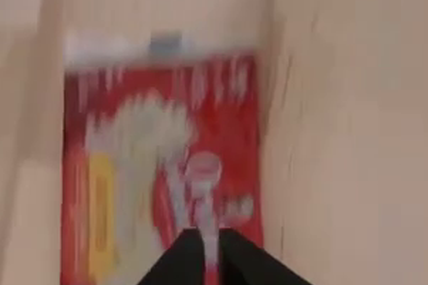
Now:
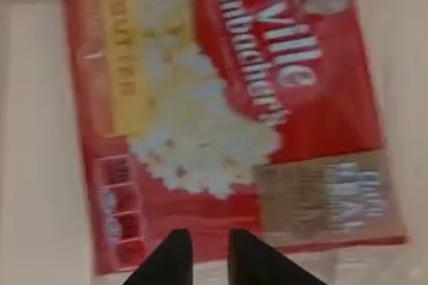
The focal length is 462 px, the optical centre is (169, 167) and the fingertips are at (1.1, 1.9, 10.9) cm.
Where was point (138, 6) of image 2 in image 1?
[115, 190]
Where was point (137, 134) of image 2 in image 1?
[102, 277]
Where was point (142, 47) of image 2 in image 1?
[115, 216]
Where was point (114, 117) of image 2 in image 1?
[88, 263]
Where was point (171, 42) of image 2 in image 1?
[135, 218]
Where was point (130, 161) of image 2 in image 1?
out of view
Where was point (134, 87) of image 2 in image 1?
[107, 244]
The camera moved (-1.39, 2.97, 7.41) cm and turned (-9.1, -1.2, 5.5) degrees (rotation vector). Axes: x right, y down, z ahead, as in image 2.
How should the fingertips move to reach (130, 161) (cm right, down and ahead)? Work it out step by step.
Same point in image 1: out of view, so can't triangulate
Depth by eye ≈ 16.3 cm
Right of the camera = (x - centre x) * depth / focal length = (130 - 169) * 16.3 / 462 = -1.4 cm
Down from the camera = (y - centre y) * depth / focal length = (161 - 167) * 16.3 / 462 = -0.2 cm
From the fingertips = (right, down, depth) - fingertips = (-1.4, -0.2, 16.3) - (1.1, 1.9, 10.9) = (-2.5, -2.1, 5.4) cm
Between the fingers? no
